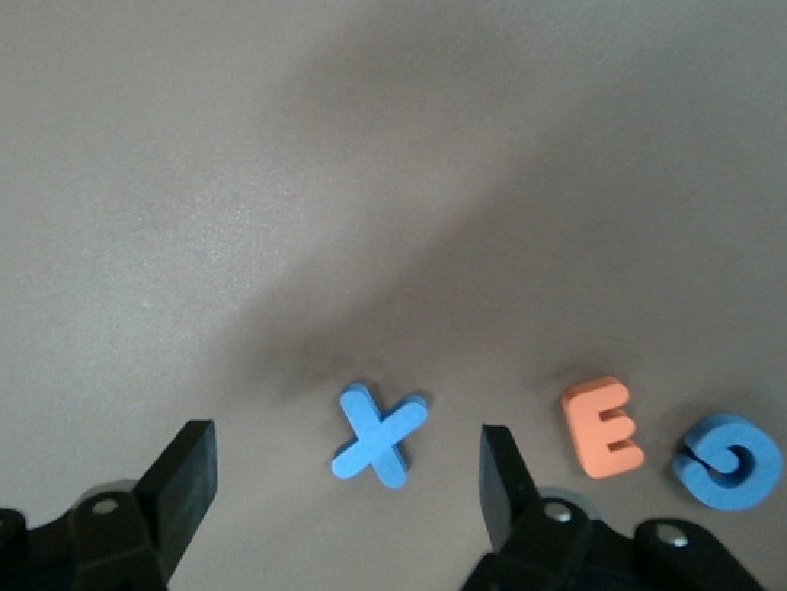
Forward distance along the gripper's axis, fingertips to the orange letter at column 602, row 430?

Approx. 2.6 cm.

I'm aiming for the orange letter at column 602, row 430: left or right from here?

Right.

